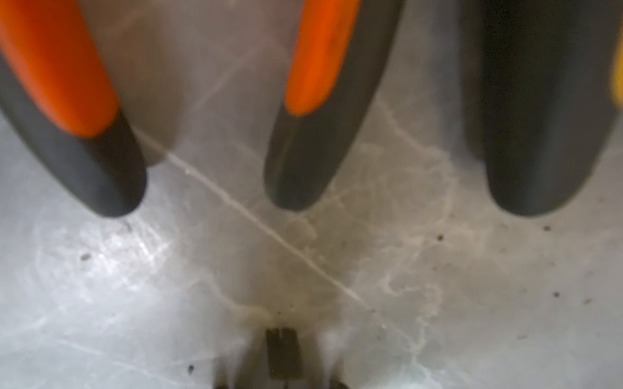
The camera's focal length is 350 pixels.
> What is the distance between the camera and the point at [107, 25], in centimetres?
Depth: 5cm.
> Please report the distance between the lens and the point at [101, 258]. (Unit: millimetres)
It's 63mm away.
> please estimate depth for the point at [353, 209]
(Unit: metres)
The depth is 0.07m.
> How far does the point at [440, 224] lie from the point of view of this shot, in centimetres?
Approximately 7cm.
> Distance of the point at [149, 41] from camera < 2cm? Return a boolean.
false
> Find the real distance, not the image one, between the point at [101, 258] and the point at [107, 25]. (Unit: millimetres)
Around 40mm, point to point.
